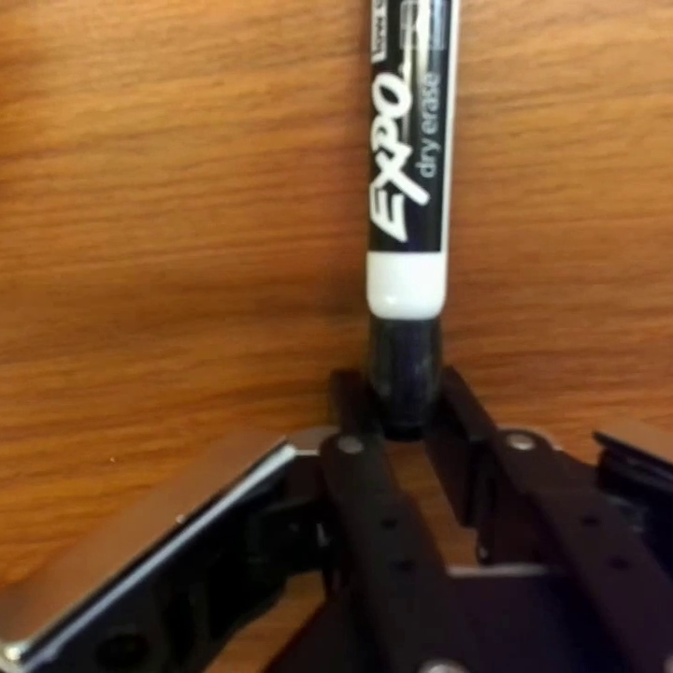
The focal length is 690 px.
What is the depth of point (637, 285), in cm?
16.9
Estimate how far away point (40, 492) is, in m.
0.20
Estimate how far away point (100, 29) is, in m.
0.16
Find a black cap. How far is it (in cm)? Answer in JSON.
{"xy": [403, 339], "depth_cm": 14.7}
